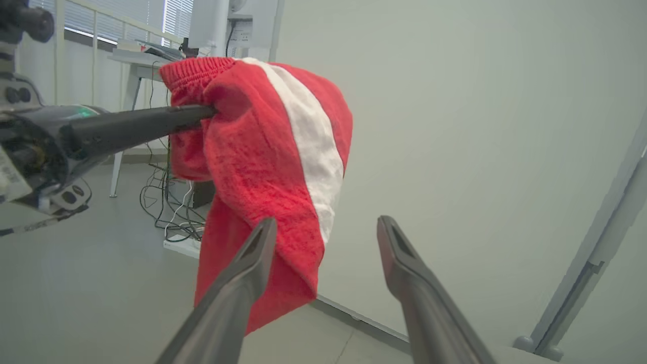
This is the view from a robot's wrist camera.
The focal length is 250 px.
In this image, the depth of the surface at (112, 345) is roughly 61.9 centimetres.
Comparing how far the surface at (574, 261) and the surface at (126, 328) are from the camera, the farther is the surface at (126, 328).
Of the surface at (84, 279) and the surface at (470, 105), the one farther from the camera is the surface at (84, 279).
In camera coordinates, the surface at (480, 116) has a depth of 59.0 centimetres.
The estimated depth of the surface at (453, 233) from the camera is 66.3 centimetres.
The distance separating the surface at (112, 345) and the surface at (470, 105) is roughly 109.2 centimetres.
